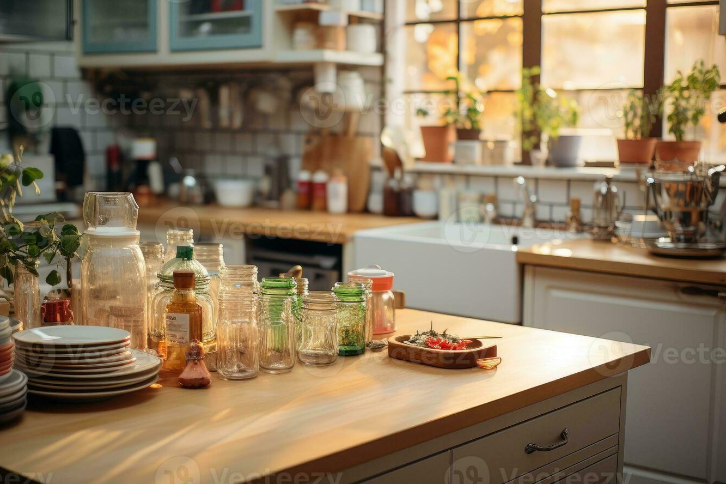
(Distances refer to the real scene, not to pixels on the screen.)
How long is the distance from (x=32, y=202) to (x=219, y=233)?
1019mm

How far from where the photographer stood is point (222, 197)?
4.67 metres

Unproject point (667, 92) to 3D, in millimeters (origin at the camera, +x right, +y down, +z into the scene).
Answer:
(1195, -584, 3439)

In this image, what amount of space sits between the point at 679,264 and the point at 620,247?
1.29 ft

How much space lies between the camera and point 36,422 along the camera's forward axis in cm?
135

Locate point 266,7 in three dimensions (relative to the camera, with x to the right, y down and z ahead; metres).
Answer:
(-0.44, -1.07, 4.02)

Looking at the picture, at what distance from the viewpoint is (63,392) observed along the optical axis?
1.43 meters

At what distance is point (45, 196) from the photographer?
4.40 m

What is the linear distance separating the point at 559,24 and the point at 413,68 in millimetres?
781

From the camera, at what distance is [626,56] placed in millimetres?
3666

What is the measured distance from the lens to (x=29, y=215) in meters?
4.15

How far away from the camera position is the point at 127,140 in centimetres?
515

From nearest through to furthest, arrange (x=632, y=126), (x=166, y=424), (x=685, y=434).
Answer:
(x=166, y=424), (x=685, y=434), (x=632, y=126)

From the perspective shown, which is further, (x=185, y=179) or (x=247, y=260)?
(x=185, y=179)

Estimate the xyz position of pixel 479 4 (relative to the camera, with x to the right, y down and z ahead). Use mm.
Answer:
(539, -1096, 4055)

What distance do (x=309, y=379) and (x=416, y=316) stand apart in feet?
1.98

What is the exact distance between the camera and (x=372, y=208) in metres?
4.31

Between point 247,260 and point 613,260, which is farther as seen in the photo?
point 247,260

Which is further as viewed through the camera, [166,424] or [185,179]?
[185,179]

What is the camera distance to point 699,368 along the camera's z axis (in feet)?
9.11

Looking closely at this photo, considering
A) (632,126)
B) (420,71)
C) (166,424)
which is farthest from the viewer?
(420,71)

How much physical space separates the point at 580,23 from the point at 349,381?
2669 mm

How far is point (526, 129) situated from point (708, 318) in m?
1.40
